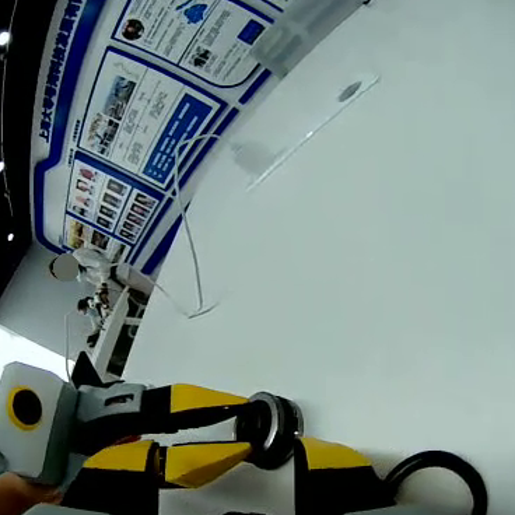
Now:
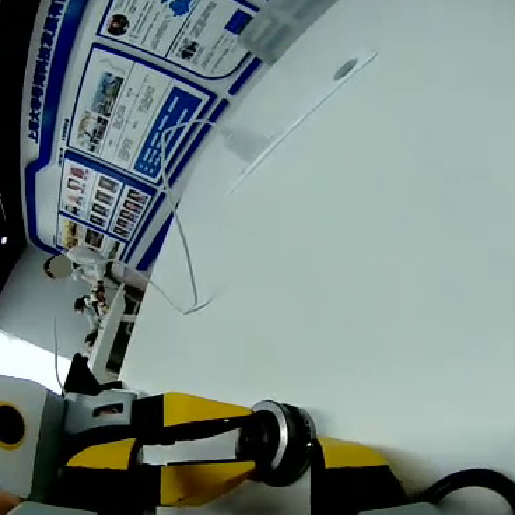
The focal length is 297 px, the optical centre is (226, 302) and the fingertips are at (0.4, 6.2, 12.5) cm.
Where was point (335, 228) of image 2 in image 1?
[332, 241]
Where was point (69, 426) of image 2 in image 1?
[81, 414]
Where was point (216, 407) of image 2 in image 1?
[217, 397]
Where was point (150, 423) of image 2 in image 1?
[158, 412]
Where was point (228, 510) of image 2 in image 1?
[224, 490]
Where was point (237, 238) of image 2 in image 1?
[244, 247]
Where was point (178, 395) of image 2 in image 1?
[184, 386]
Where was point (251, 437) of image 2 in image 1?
[246, 423]
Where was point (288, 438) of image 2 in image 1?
[278, 424]
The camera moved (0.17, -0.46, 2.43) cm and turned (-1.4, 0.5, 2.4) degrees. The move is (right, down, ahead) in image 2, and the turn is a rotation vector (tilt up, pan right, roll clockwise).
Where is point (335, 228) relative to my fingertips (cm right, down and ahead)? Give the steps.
Same point in image 1: (332, 241)
Lens distortion: small
Corrected for the turn = (332, 241) rotated by (1.4, -0.5, -2.4) degrees = (327, 229)
Shift in x = 327 - 335 = -8 px, too small to triangulate
Depth ≈ 17.7 cm
Right of the camera ≈ 6.9 cm
Down from the camera ≈ -4.7 cm
Offset = (right, down, depth) - fingertips = (6.9, -4.7, 17.7) - (0.4, 6.2, 12.5) = (6.5, -10.9, 5.2) cm
Between the fingers? no
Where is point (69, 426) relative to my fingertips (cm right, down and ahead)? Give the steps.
Same point in image 1: (81, 414)
Lens distortion: too large to triangulate
Depth ≈ 15.5 cm
Right of the camera ≈ -9.8 cm
Down from the camera ≈ 7.7 cm
Offset = (right, down, depth) - fingertips = (-9.8, 7.7, 15.5) - (0.4, 6.2, 12.5) = (-10.2, 1.5, 3.0) cm
Between the fingers? no
